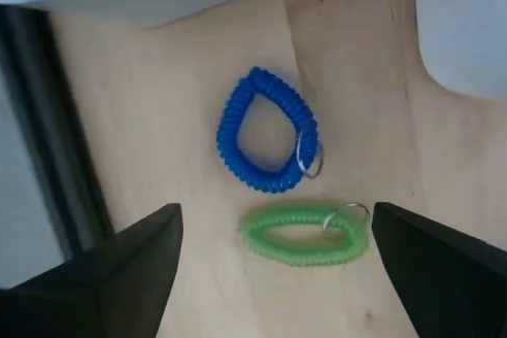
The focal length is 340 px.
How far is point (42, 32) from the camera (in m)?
0.158
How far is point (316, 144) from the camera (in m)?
0.149
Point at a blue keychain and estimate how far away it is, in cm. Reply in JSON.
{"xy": [266, 144], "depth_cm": 15.7}
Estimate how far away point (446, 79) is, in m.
0.129
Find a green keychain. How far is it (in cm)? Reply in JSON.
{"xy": [304, 236], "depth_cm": 16.0}
